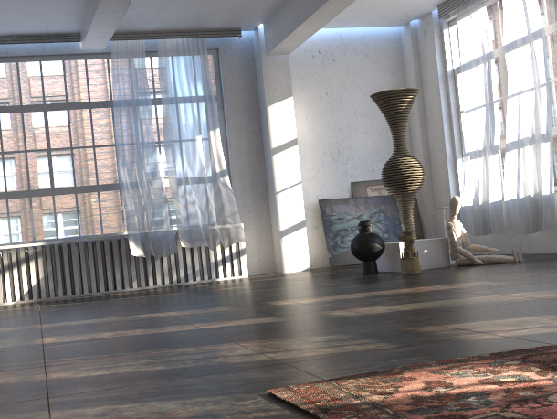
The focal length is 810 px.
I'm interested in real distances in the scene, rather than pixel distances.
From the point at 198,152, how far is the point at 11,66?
3.12 meters

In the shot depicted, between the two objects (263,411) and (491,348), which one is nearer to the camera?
(263,411)

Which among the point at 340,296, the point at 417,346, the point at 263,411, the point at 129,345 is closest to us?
the point at 263,411

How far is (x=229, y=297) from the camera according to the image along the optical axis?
8.63 m

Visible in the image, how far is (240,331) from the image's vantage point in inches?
211

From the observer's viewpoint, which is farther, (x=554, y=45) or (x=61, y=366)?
(x=554, y=45)

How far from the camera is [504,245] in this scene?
12074mm

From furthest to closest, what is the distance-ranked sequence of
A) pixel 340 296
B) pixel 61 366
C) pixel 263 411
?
pixel 340 296, pixel 61 366, pixel 263 411

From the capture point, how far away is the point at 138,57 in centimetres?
1262

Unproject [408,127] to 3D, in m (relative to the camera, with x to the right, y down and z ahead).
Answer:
(2.25, -1.41, 14.12)

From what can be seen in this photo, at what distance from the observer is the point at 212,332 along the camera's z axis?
547 centimetres

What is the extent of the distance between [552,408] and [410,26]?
12.1m

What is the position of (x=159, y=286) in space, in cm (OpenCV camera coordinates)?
(-183, 119, 1235)

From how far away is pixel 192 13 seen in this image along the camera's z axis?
11859 millimetres

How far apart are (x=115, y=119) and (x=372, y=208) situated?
4.49 m

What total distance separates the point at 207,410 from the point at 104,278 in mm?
9508

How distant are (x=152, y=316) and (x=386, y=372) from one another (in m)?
4.34

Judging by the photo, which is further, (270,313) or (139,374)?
(270,313)

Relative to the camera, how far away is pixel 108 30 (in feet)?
36.0

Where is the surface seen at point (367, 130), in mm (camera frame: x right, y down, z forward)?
(1514, -1346, 13892)

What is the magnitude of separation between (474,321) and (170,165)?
8417mm

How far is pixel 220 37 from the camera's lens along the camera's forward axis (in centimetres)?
1291

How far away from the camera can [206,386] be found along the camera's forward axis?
343 cm
